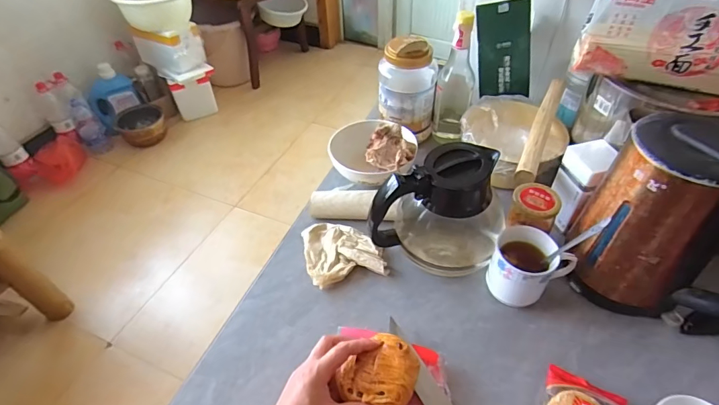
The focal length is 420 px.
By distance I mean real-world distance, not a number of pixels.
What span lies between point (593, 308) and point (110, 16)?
2.037 m

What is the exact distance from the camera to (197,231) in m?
1.486

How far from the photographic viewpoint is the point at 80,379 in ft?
3.707

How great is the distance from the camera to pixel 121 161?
5.555 ft

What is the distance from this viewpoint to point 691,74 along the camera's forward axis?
509 mm

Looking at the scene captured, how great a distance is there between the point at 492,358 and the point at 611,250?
0.664 ft

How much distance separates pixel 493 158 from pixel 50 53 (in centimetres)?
181.2

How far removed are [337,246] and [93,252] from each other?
1.196 m

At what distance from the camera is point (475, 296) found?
591mm

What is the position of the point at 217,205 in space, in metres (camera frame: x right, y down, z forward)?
(-0.520, 0.013, 1.555)

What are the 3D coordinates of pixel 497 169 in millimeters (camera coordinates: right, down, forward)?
(226, -54, 673)

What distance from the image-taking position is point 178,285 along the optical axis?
1.342 meters

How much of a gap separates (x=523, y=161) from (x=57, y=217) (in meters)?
1.607

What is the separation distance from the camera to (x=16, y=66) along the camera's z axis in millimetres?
1537

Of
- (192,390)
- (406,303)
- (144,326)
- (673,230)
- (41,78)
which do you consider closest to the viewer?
(673,230)

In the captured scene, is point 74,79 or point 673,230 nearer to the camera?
point 673,230

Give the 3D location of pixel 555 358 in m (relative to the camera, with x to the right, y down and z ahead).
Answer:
(0.251, 0.200, 0.525)

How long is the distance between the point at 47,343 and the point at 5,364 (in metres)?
0.101

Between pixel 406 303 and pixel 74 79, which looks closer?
pixel 406 303

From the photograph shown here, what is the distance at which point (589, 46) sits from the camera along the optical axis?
0.539 m

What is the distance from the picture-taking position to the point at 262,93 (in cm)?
206.8

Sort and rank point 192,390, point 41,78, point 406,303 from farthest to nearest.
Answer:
point 41,78 → point 406,303 → point 192,390

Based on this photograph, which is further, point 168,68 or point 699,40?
point 168,68
